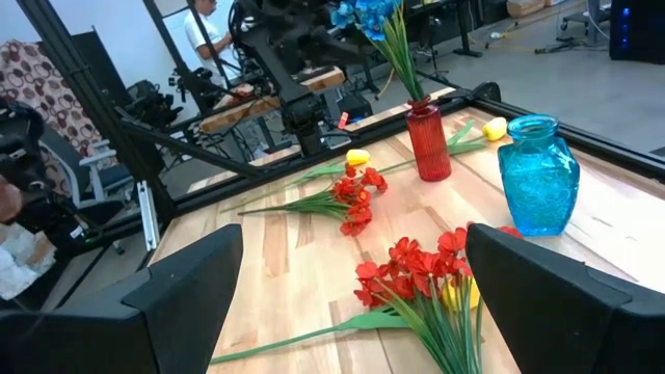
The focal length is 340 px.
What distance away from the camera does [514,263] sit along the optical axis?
0.086 meters

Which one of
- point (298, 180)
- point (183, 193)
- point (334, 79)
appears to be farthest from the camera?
point (334, 79)

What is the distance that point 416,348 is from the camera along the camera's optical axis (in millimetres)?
310

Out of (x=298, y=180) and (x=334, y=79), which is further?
(x=334, y=79)

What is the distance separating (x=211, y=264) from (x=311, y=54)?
0.452 meters

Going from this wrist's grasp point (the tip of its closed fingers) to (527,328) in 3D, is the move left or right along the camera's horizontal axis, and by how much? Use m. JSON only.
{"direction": "right", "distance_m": 0.037}

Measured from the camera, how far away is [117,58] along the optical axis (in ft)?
11.231

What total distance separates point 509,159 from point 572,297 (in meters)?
0.321

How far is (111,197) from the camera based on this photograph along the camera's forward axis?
2.768 metres

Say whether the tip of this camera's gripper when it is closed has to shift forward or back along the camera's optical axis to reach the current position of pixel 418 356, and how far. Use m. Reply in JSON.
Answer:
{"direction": "forward", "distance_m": 0.193}

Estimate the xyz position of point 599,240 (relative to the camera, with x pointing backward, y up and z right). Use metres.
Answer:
(-0.343, -0.057, 0.273)

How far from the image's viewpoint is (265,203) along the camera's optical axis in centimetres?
67.5

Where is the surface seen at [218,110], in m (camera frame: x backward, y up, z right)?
(-1.807, 0.397, -0.607)

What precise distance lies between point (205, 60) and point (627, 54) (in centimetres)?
339.1

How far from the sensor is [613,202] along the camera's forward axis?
0.379 meters

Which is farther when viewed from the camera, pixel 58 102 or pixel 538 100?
pixel 58 102

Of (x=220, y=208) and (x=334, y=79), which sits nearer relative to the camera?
(x=220, y=208)

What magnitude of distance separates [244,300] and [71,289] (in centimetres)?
284.2

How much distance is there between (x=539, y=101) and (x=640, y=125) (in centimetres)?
76.5

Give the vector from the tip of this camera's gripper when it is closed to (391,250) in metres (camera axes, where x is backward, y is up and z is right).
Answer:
(-0.273, -0.056, 0.056)

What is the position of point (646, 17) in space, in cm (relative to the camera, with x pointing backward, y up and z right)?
(-248.0, 123.5, 231.8)

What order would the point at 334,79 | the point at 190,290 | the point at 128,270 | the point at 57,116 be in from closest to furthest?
1. the point at 190,290
2. the point at 334,79
3. the point at 128,270
4. the point at 57,116

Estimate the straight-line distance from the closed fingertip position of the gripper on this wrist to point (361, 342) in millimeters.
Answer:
264

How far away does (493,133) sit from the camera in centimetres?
57.8

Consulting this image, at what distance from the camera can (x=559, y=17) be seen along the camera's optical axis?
14.351 ft

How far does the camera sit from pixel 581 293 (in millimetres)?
66

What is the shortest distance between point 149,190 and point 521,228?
698 millimetres
